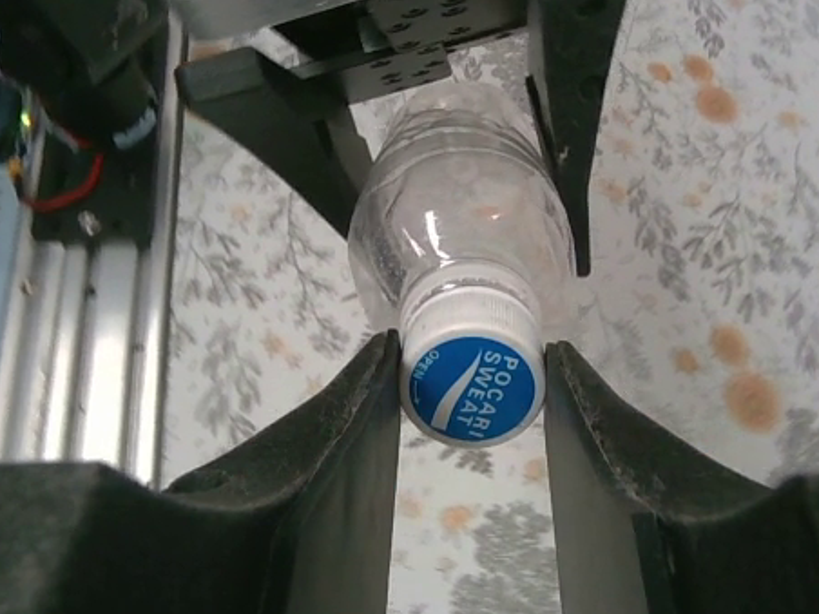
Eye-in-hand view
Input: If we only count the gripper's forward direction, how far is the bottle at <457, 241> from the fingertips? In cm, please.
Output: Roughly 4cm.
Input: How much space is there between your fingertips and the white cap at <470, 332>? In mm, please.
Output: Roughly 9mm.
